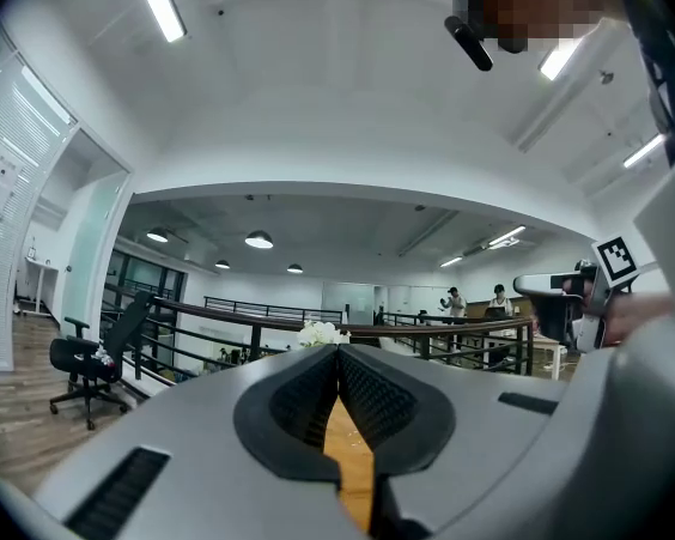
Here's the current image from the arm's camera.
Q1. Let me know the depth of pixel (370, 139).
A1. ~61.7in

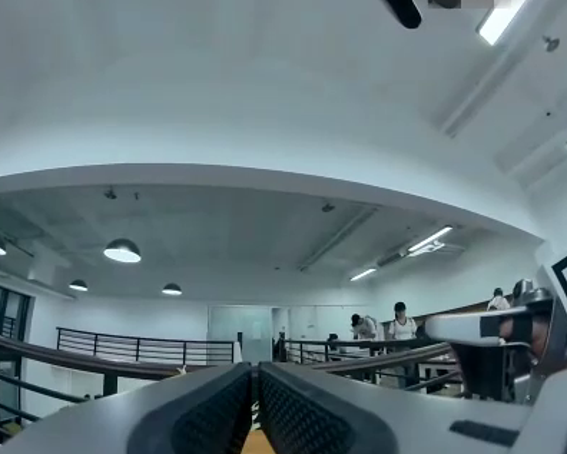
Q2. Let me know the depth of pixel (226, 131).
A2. ~57.9in

